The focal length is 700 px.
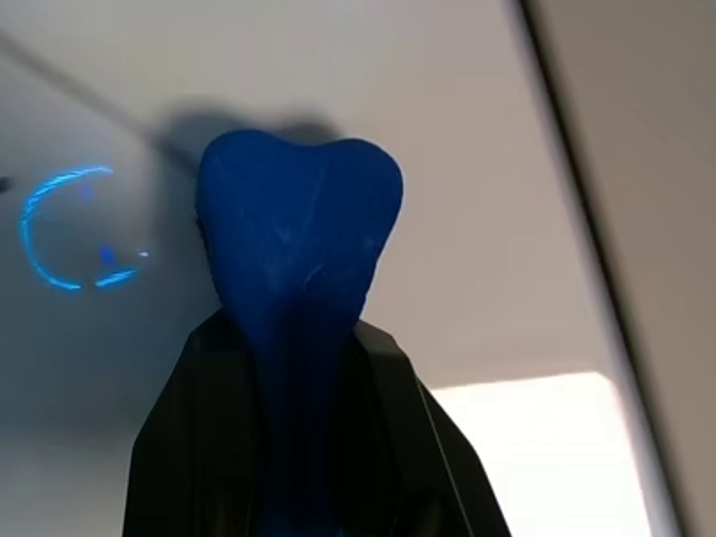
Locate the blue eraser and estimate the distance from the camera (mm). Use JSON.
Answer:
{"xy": [301, 274], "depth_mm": 121}

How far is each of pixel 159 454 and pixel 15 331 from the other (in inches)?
2.76

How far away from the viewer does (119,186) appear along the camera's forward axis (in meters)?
0.144

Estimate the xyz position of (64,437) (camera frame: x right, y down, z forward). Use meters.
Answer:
(-0.064, 0.037, 0.144)

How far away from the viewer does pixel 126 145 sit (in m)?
0.143

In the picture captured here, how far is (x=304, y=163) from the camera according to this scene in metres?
0.123

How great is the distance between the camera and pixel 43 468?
0.469ft

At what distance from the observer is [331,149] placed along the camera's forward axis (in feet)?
0.410

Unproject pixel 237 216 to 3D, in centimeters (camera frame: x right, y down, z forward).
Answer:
(-2.1, -0.9, 11.9)

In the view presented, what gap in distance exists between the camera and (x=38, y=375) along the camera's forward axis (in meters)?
0.141

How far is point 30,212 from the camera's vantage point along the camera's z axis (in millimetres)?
137

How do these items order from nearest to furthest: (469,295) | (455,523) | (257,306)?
(455,523) < (257,306) < (469,295)

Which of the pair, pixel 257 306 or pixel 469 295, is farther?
pixel 469 295

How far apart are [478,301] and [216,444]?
0.106 m

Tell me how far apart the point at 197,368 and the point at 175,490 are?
2.5cm

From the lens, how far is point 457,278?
0.178 m

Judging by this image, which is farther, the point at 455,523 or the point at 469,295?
the point at 469,295
